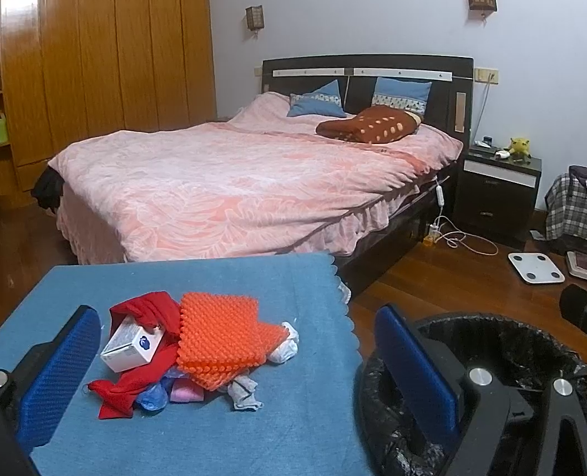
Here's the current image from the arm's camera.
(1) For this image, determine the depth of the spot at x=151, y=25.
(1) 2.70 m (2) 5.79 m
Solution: (1)
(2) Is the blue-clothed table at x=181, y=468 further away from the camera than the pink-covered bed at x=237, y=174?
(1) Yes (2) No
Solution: (2)
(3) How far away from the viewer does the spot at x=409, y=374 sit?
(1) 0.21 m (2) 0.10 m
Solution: (2)
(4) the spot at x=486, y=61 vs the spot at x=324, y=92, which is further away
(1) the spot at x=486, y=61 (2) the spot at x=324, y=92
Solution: (2)
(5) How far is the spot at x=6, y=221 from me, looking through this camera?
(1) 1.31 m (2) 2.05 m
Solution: (2)
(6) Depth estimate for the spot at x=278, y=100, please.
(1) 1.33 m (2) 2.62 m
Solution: (2)
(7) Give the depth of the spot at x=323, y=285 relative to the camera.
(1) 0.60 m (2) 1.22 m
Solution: (1)
